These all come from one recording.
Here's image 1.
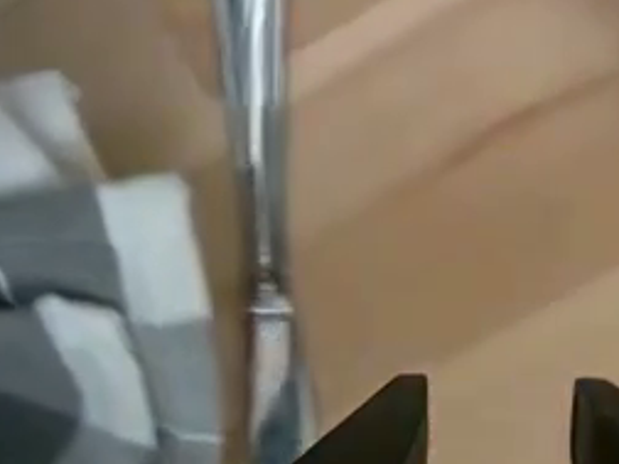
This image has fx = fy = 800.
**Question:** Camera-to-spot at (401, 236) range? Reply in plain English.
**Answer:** The distance from the camera to the spot at (401, 236) comes out to 22.2 centimetres.

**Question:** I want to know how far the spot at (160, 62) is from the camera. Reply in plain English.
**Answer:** The distance from the camera to the spot at (160, 62) comes out to 22.2 centimetres.

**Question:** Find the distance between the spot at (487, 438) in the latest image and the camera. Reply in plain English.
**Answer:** The camera is separated from the spot at (487, 438) in the latest image by 22.4 centimetres.

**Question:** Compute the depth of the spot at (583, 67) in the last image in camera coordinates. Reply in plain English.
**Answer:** From where the picture was taken, the spot at (583, 67) in the last image is about 21.3 centimetres away.

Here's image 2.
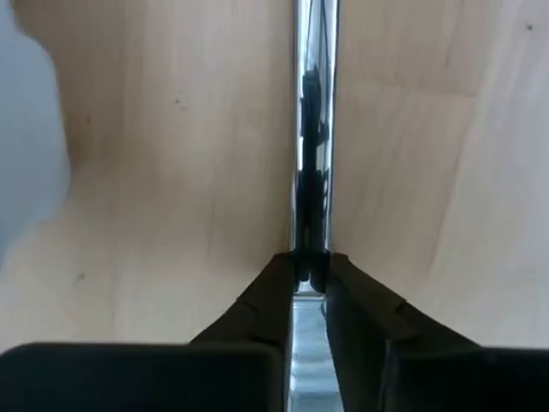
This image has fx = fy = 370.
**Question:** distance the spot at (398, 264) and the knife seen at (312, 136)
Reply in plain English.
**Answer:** Measured point to point, the spot at (398, 264) and the knife seen at (312, 136) are 4.7 centimetres apart.

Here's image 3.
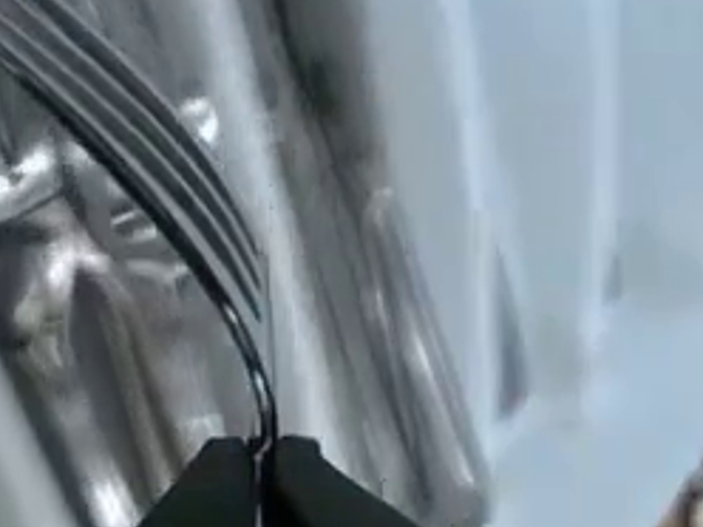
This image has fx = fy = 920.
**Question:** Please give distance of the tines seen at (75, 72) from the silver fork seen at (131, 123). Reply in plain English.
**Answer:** The 3D distance between the tines seen at (75, 72) and the silver fork seen at (131, 123) comes to 0.8 centimetres.

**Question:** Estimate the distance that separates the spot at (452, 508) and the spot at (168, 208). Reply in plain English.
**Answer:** Going straight from the spot at (452, 508) to the spot at (168, 208) covers 18.0 centimetres.

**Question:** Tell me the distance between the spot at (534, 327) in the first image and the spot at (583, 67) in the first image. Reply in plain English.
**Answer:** Measured in 3D, the distance from the spot at (534, 327) in the first image to the spot at (583, 67) in the first image is 7.4 centimetres.

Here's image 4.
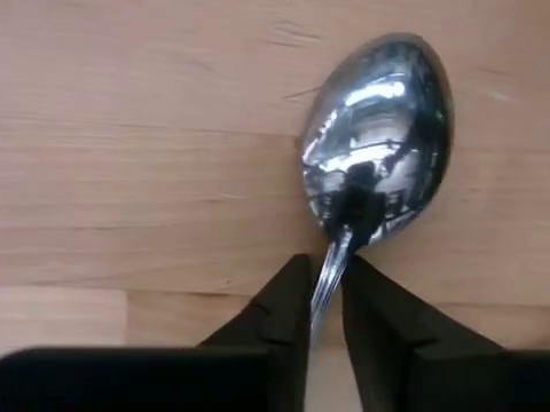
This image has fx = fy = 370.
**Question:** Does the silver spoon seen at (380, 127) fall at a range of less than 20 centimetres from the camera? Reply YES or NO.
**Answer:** YES

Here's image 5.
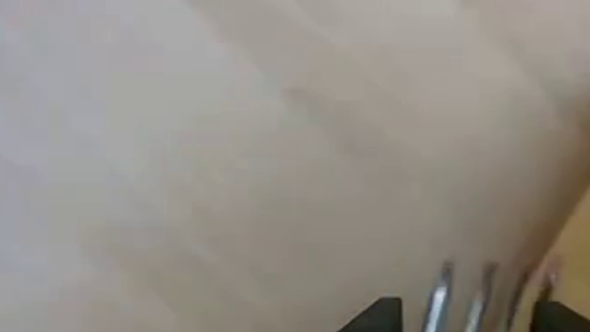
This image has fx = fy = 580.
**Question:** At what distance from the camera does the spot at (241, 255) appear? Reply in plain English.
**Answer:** The depth of the spot at (241, 255) is 12.1 centimetres.

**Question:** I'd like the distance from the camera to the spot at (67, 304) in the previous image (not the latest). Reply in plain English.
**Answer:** Along the camera's viewing axis, the spot at (67, 304) in the previous image (not the latest) is 10.6 centimetres out.

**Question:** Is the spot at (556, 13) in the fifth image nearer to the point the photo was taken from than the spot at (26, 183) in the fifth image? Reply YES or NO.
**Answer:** NO

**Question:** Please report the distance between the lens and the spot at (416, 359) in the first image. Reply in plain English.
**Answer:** Looking through the camera, the spot at (416, 359) in the first image is about 22.4 centimetres away.

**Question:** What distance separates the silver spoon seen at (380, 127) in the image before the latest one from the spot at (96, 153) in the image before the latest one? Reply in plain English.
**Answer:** Measured in 3D, the distance from the silver spoon seen at (380, 127) in the image before the latest one to the spot at (96, 153) in the image before the latest one is 7.6 centimetres.

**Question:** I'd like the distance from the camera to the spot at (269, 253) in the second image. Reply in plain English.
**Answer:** The spot at (269, 253) in the second image has a depth from the camera of 11.1 centimetres.

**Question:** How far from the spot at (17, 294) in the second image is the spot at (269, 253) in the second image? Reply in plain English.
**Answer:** The 3D distance between the spot at (269, 253) in the second image and the spot at (17, 294) in the second image comes to 8.0 centimetres.

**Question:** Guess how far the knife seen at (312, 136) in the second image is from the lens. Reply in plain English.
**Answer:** From the lens, the knife seen at (312, 136) in the second image is about 10.2 centimetres away.

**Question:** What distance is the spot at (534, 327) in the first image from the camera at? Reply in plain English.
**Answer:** The image puts the spot at (534, 327) in the first image at a depth of 22.0 centimetres.

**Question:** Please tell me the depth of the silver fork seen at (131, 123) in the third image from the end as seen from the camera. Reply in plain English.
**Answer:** Seen from the camera, the silver fork seen at (131, 123) in the third image from the end lies at a depth of 10.2 centimetres.

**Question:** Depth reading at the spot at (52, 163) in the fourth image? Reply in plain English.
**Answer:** In camera coordinates, the spot at (52, 163) in the fourth image has a depth of 10.3 centimetres.

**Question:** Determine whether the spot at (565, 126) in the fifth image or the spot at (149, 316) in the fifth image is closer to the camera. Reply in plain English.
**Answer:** In the depth comparison of the spot at (565, 126) in the fifth image and the spot at (149, 316) in the fifth image, the closer one is the spot at (149, 316) in the fifth image.

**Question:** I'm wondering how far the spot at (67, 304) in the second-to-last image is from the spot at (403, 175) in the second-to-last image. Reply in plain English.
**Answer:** The distance from the spot at (403, 175) in the second-to-last image to the spot at (67, 304) in the second-to-last image is 9.7 centimetres.

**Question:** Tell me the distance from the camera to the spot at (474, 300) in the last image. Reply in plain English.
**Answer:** The image puts the spot at (474, 300) in the last image at a depth of 12.6 centimetres.

